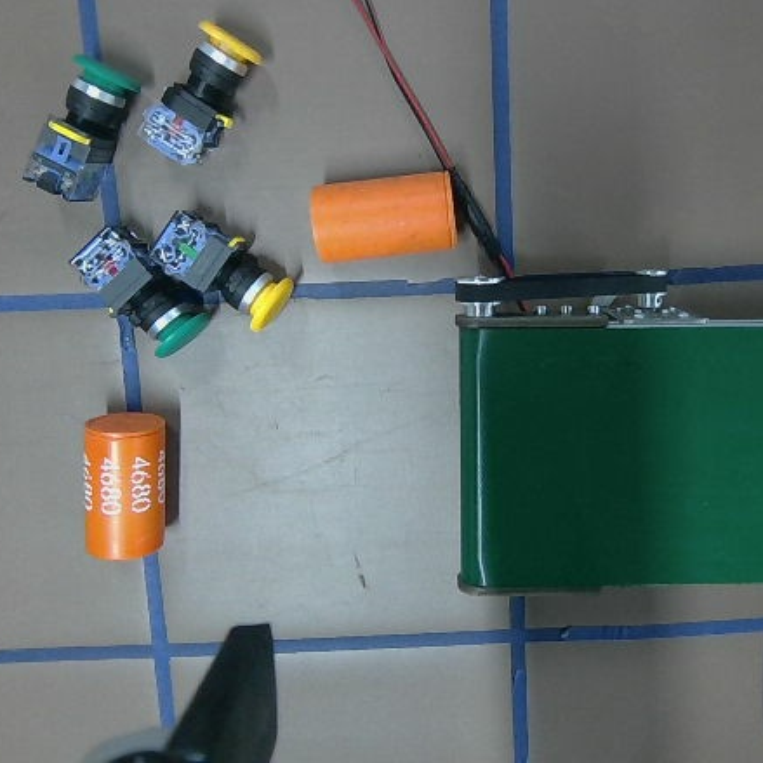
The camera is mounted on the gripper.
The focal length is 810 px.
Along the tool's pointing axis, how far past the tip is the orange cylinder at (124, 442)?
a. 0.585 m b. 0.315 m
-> b
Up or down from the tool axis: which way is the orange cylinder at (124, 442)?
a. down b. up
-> a
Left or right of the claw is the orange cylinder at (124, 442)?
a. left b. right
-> a
